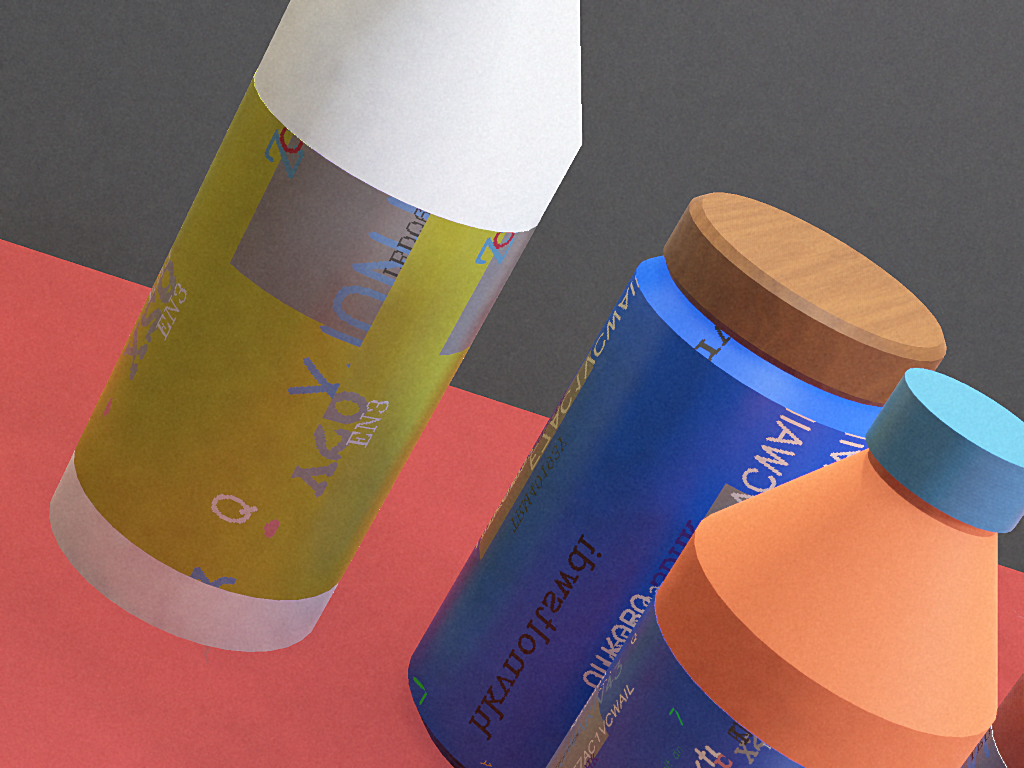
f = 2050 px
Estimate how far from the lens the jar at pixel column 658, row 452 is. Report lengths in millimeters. 415
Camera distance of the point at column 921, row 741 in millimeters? 343
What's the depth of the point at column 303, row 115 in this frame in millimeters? 407
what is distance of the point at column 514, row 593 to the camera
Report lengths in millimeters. 438
